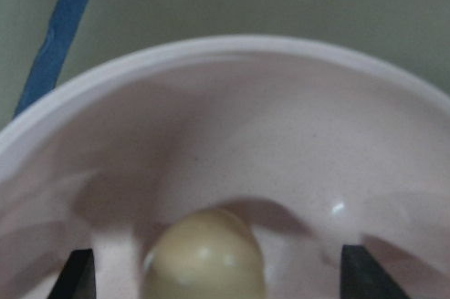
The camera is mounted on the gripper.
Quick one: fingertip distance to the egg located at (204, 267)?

0.7 in

